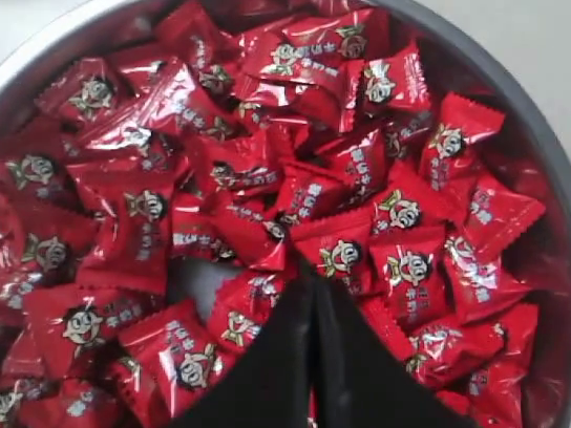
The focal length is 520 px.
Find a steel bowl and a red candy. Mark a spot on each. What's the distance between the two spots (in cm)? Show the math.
Steel bowl: pixel (563, 385), depth ≈ 16.8 cm
Red candy: pixel (406, 259), depth ≈ 19.3 cm
Gap in the image plane ≈ 5.8 cm
Depth gap = 19.3 - 16.8 = 2.5 cm
Total distance = √(gap in the image plane² + depth gap²) = √(5.8² + 2.5²) = 6.3 cm
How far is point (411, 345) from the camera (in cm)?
18.3
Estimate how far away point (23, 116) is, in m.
0.194
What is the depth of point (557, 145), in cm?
17.7
